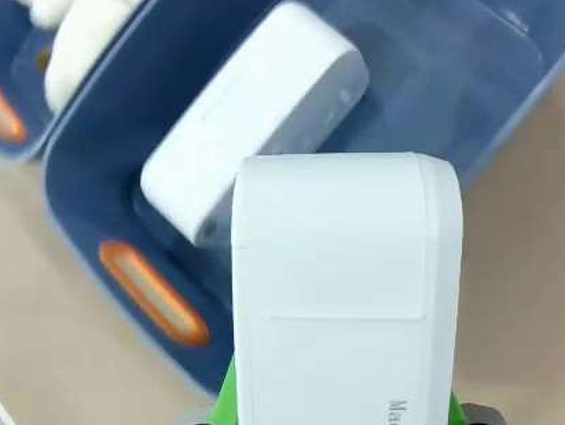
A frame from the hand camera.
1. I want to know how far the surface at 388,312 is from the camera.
9.3cm.
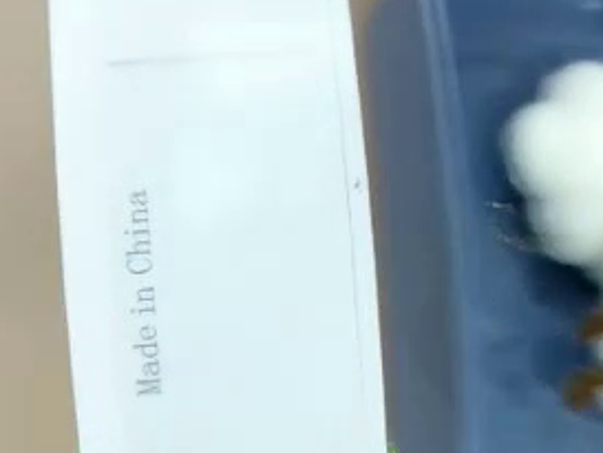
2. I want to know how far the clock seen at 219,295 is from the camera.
11.8cm.
